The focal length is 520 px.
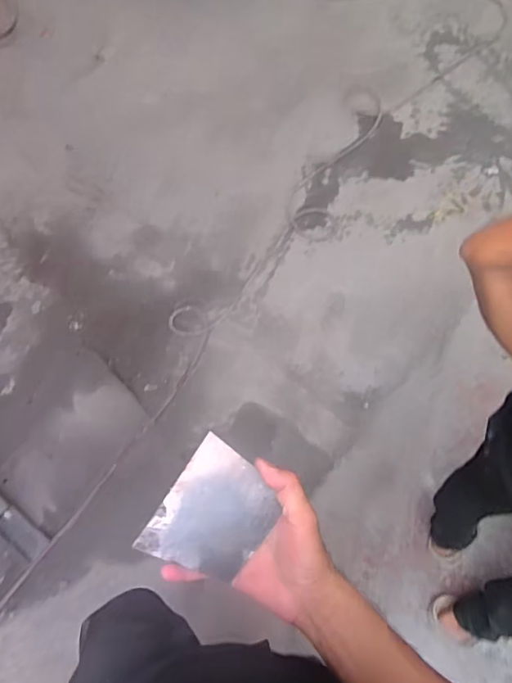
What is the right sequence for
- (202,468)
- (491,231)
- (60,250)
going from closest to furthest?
(202,468)
(491,231)
(60,250)

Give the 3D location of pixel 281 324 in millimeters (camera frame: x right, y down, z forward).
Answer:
(89, -58, 1807)

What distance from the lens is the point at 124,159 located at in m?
2.178

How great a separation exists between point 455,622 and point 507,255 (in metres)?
0.891

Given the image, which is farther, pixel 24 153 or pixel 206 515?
pixel 24 153

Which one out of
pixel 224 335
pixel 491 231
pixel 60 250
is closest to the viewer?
pixel 491 231

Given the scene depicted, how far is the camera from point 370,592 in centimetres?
130.2

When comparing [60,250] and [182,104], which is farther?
[182,104]

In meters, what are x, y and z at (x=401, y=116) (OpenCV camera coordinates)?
(0.641, -0.986, 2.292)

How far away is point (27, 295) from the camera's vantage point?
1.872 m

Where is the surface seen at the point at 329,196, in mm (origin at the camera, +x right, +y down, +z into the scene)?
(293, -581, 2088)

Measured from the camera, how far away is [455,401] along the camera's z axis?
5.292 feet

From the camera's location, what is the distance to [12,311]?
183.3cm

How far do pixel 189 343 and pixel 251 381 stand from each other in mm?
252

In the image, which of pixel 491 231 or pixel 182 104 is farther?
pixel 182 104

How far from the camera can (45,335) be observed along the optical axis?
1.797 meters

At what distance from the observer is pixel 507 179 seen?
6.857ft

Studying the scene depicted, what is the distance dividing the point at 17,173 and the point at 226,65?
1082 mm

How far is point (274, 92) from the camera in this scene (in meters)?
2.357

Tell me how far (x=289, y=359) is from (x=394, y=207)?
2.625 ft

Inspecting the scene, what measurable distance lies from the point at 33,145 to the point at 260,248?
1.046m

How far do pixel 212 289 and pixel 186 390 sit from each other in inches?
15.65

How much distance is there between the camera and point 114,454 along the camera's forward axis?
1.575 meters
